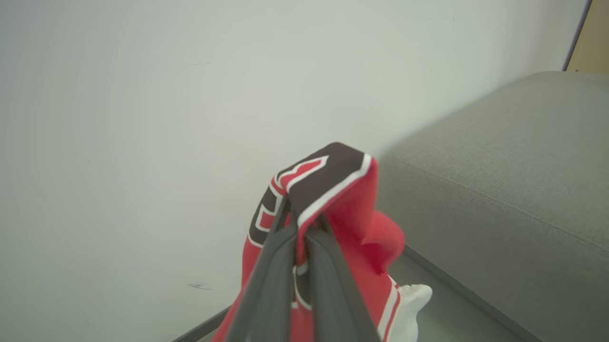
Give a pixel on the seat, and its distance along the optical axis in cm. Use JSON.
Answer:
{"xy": [499, 190], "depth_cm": 40.9}

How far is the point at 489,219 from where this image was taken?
1.353 ft

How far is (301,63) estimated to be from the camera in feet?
1.432

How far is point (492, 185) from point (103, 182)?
65.8 centimetres

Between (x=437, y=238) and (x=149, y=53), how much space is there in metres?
0.626

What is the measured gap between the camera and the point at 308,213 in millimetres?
76

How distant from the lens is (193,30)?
0.332 metres

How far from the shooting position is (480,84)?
810 mm

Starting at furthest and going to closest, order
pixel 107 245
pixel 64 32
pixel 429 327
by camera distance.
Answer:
pixel 429 327 → pixel 107 245 → pixel 64 32

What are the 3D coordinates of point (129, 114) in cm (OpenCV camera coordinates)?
(-25.2, -7.6, 33.2)

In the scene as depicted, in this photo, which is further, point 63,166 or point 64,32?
point 63,166

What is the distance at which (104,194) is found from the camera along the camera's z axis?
1.162ft

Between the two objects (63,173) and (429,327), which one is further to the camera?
(429,327)

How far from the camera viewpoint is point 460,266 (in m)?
0.481

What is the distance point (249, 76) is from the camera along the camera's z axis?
1.306ft

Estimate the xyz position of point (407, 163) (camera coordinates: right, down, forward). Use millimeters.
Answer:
(246, -8, 545)

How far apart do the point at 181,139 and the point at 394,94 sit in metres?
0.508

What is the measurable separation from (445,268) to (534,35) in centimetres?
106.3
